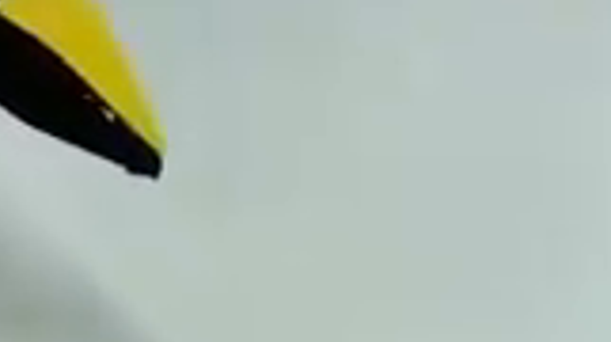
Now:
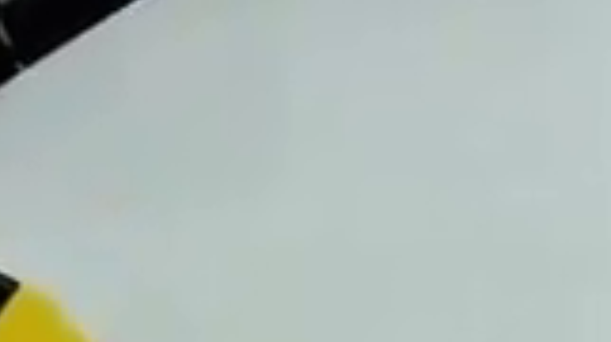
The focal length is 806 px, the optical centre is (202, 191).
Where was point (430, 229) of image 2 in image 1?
[501, 193]
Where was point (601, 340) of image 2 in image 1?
out of view
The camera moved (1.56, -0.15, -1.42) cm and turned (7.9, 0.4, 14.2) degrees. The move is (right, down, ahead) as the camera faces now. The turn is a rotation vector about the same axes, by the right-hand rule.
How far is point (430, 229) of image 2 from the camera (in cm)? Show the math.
Same point in image 1: (501, 193)
Lens distortion: too large to triangulate
Depth by eye ≈ 21.8 cm
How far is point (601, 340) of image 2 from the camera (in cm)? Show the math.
Same point in image 1: out of view, so can't triangulate
Depth by eye ≈ 15.6 cm
